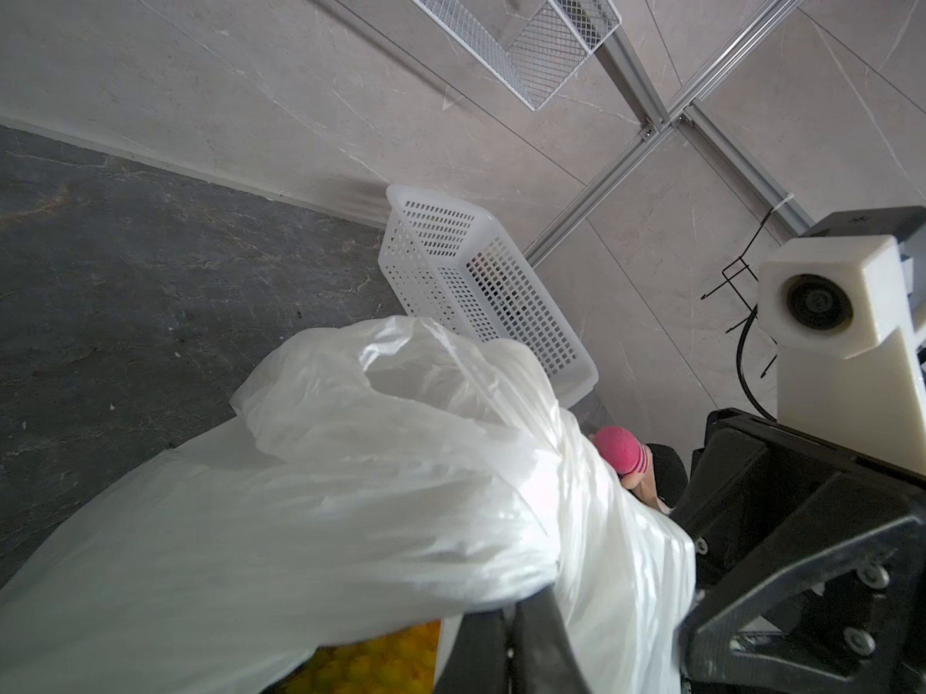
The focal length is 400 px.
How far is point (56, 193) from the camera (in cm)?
33.1
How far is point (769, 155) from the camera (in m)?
0.75
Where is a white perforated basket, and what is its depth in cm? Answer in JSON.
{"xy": [473, 288], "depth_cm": 71.5}
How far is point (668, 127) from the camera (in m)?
0.84
